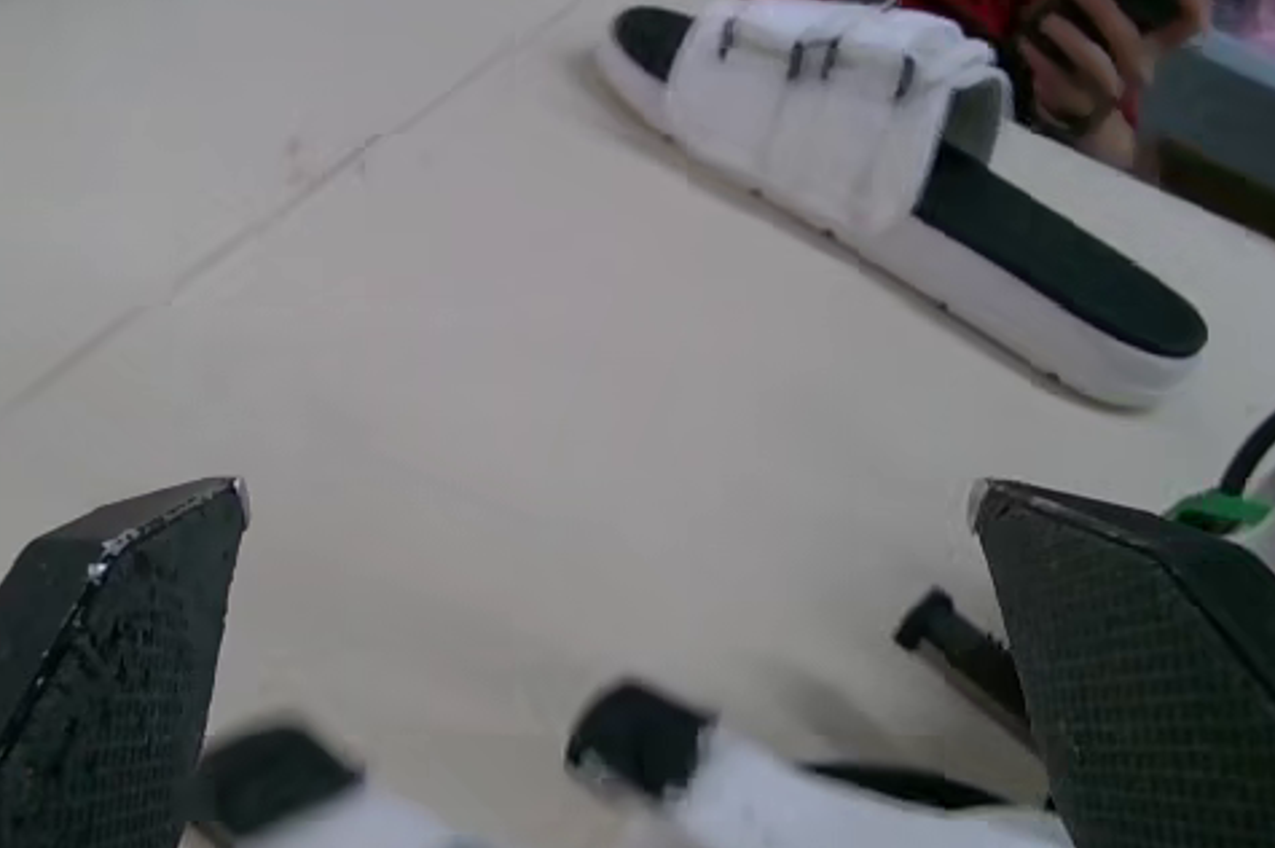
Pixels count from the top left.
[request] Would the centre of the photo get closer to the black footbed if the black footbed were nudged slightly leftward? Format: JSON
[reply] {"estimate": "yes"}
[request] To bring the black footbed to the middle of the view, should the viewport pan left or right? Format: JSON
[reply] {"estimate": "right"}
